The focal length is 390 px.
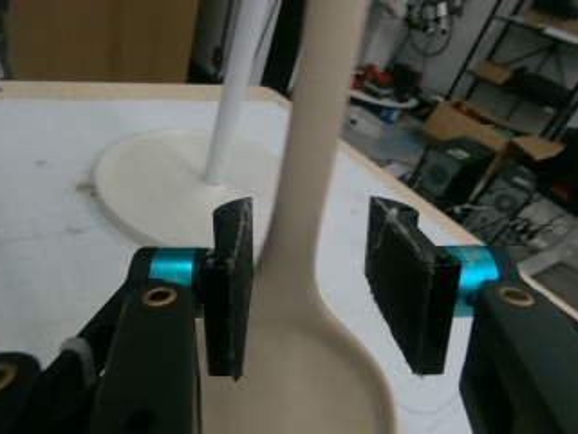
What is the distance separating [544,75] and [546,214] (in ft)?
4.07

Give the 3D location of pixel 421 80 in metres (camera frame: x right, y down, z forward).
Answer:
(1.091, -1.125, 3.282)

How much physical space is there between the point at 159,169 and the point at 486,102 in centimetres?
331.6

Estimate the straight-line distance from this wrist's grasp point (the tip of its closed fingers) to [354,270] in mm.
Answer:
241

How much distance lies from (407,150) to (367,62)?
924 mm

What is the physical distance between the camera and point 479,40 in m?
2.96

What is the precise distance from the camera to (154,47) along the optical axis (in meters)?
1.62

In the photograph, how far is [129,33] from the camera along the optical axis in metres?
1.52

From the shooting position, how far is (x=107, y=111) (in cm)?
44.5

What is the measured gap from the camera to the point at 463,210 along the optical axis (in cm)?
170.6

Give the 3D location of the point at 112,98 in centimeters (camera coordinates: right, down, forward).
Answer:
(-21.9, -14.7, 47.4)

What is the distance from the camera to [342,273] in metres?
0.34

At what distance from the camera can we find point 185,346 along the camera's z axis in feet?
0.18

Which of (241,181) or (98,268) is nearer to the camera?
(98,268)

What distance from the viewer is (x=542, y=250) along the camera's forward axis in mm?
1905

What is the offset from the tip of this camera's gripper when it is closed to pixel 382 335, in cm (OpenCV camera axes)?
(6.5, 7.9, 18.0)

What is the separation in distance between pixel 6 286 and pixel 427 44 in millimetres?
3578

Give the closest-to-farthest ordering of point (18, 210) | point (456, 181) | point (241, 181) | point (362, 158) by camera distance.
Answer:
point (18, 210) < point (241, 181) < point (362, 158) < point (456, 181)

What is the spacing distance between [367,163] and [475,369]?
0.51 m

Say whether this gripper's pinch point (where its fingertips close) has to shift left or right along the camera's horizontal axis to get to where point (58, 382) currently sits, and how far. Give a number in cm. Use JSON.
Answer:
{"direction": "left", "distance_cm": 3.8}

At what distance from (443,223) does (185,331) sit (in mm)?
463

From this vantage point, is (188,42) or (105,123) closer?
(105,123)

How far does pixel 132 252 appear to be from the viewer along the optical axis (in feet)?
0.93

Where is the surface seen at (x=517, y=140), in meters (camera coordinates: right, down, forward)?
(1.342, -0.452, 2.364)

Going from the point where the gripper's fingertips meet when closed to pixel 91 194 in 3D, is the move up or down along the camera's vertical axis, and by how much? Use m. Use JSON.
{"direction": "up", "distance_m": 0.028}

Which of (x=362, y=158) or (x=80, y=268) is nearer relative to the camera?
(x=80, y=268)

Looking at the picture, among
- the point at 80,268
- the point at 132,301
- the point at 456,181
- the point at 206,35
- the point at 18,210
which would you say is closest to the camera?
the point at 132,301
